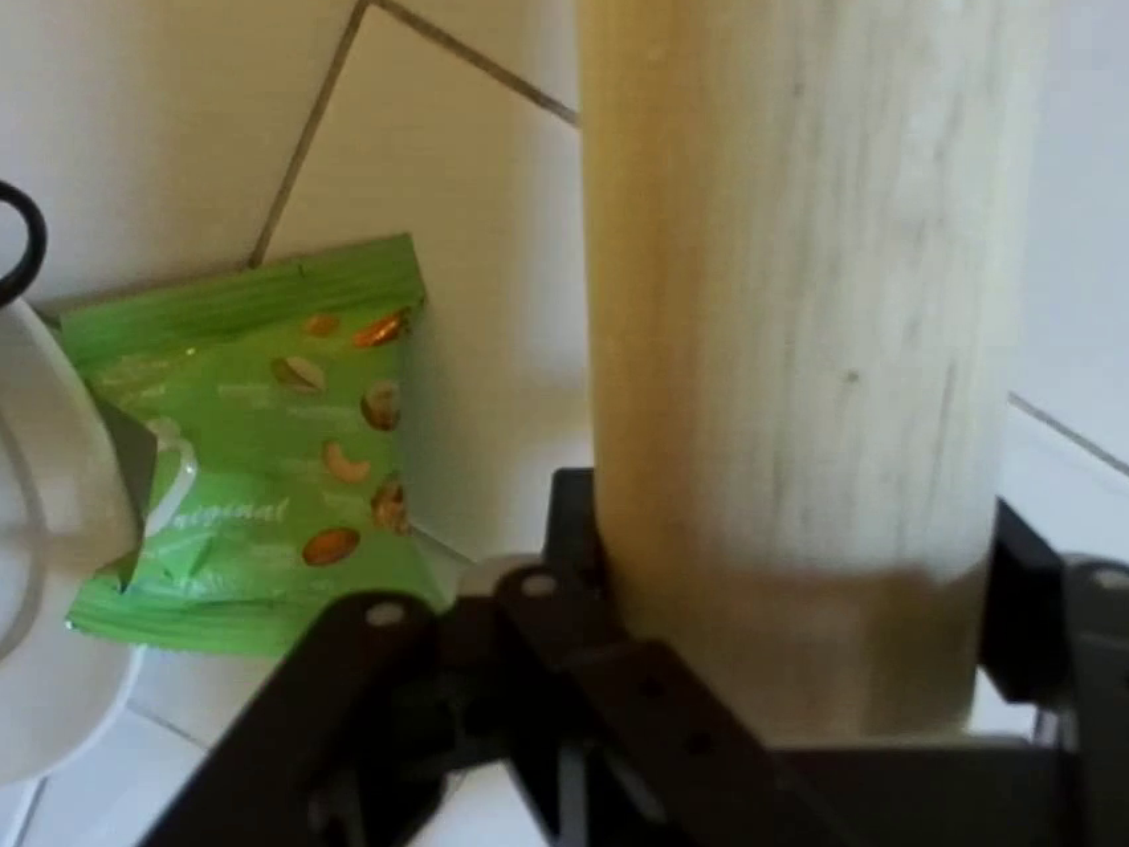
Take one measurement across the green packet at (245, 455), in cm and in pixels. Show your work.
Actual size ≈ 8.8 cm
Edge pixels: (235, 274), (256, 652)
Apparent size = √((256 − 235)² + (652 − 274)²) = 379 px
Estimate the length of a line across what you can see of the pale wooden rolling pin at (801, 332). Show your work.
Actual size ≈ 5.5 cm
Edge pixels: (591, 332), (1013, 332)
Apparent size = 1013 − 591 = 422 px
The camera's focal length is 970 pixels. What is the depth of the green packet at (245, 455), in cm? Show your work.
Distance from the camera = focal length × actual size ÷ apparent size = 970 × 8.8 ÷ 379 = 22.5 cm
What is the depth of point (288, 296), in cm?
22.3
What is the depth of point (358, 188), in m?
0.214
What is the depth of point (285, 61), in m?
0.205
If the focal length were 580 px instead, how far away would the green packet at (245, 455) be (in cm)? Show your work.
Distance from the camera = focal length × actual size ÷ apparent size = 580 × 8.8 ÷ 379 = 13.5 cm
